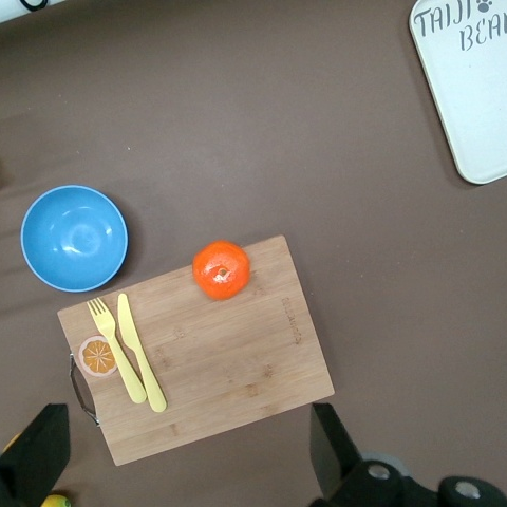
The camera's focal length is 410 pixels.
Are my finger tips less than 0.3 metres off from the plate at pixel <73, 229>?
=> nope
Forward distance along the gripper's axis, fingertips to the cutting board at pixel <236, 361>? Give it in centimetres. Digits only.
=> 39.4
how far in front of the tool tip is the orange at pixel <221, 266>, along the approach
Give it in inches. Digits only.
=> 13.3
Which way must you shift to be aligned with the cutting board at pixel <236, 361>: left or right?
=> right
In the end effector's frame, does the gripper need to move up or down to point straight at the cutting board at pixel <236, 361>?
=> down
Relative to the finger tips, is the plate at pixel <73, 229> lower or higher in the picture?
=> higher
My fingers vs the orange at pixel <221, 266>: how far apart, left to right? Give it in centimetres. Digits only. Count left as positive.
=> -1.5
